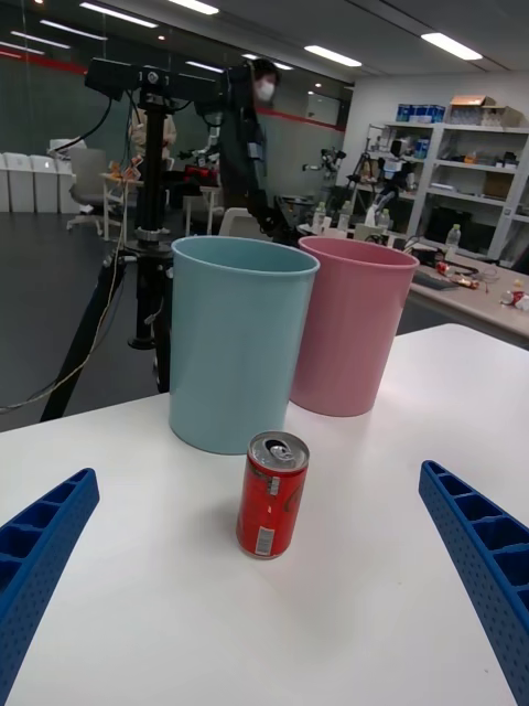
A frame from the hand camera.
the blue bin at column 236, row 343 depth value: 44.2 cm
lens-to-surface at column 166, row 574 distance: 35.4 cm
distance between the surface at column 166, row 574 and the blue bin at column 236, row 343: 21.8 cm
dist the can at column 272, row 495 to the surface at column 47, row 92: 707.7 cm
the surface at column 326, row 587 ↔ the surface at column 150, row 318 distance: 68.2 cm
